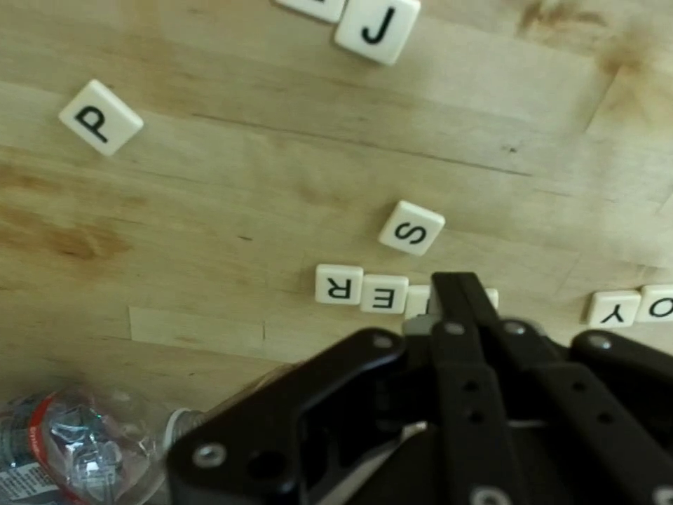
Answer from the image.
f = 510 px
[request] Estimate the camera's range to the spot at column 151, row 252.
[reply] Along the camera's viewing axis, the spot at column 151, row 252 is 20.5 cm out.
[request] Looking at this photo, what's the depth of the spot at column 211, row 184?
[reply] From where the picture was taken, the spot at column 211, row 184 is about 18.3 cm away.
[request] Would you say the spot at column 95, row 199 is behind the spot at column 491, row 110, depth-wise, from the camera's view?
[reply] yes
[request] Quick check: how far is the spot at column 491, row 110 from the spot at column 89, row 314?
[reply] The spot at column 89, row 314 lies at a distance from the spot at column 491, row 110 of about 18.6 cm.
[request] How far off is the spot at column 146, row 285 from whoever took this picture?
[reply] The camera sees the spot at column 146, row 285 at a depth of 21.7 cm.
